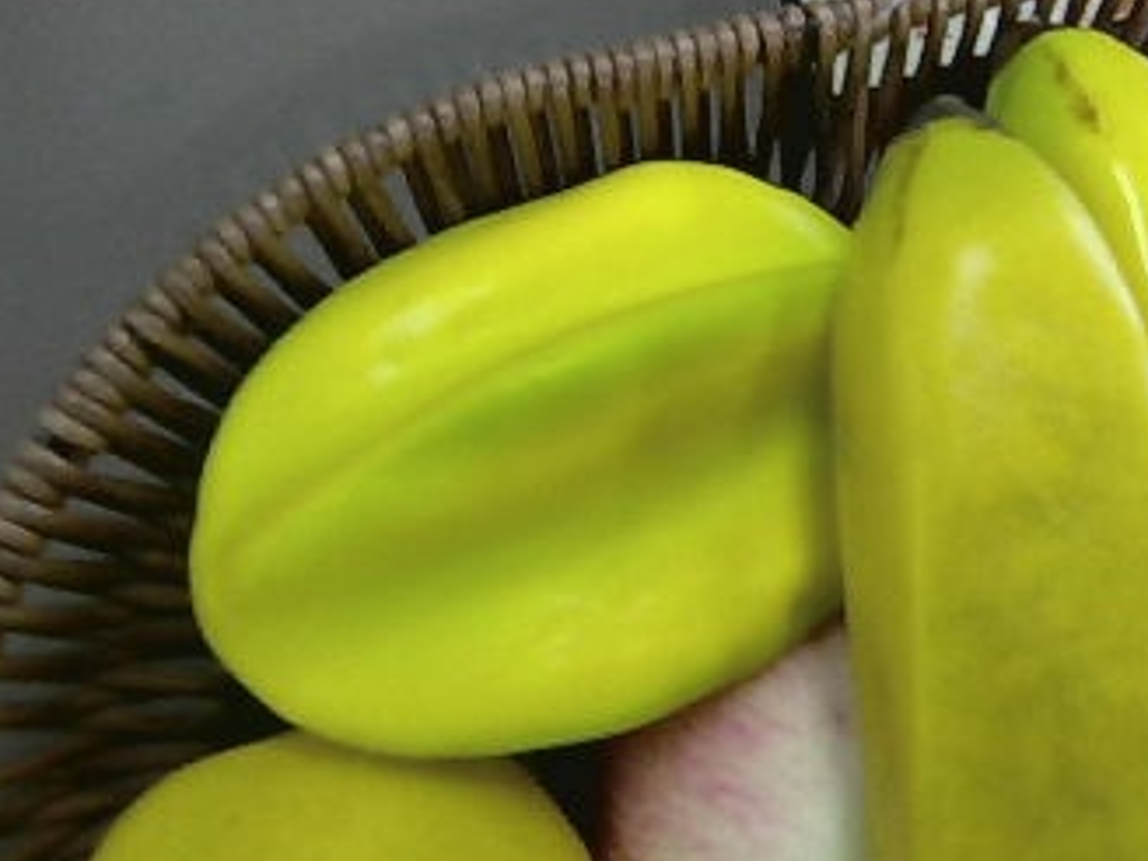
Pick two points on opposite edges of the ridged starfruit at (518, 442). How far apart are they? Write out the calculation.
True size ≈ 7.2 cm
Opposite edges: (508, 752), (526, 203)
Size in pixels = √((526 - 508)² + (752 - 203)²) = 549 px
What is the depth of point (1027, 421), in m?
0.17
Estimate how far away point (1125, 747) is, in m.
0.17
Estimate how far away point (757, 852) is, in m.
0.19
